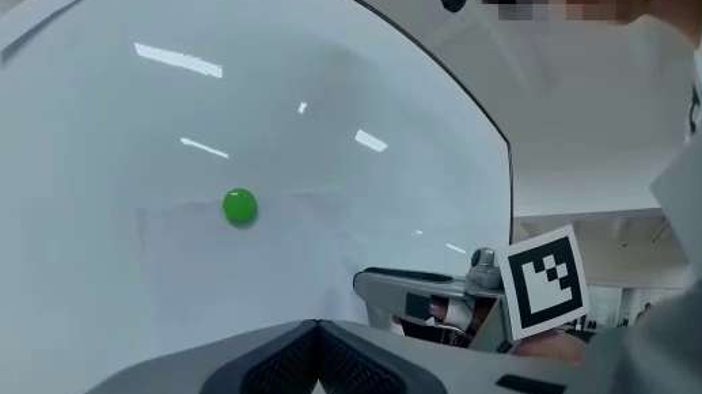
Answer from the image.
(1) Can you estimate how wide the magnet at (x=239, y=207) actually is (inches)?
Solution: Roughly 1.3 in.
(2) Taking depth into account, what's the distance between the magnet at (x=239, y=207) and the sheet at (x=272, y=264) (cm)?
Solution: Roughly 6.2 cm.
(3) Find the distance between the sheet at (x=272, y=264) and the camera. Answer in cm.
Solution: Roughly 19.1 cm.
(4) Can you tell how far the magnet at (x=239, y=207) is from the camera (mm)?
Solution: Roughly 176 mm.
